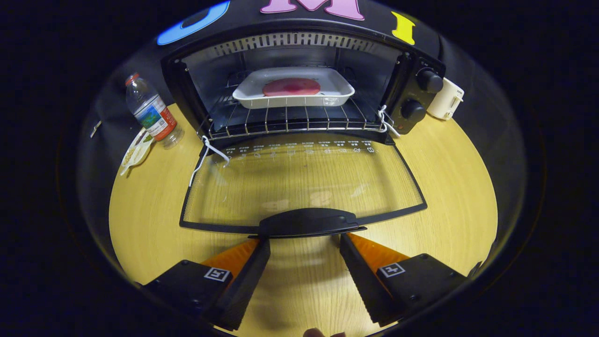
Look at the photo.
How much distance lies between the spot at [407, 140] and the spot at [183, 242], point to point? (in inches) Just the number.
15.7

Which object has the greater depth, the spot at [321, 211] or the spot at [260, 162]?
spot at [260, 162]

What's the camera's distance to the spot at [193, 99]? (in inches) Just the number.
4.8

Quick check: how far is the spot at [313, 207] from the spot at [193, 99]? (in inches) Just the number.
8.0

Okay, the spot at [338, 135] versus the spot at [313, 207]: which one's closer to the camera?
spot at [313, 207]

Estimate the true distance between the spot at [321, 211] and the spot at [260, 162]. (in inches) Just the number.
4.1

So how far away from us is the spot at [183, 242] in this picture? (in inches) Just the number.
5.0

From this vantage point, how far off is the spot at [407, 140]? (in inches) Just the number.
9.2

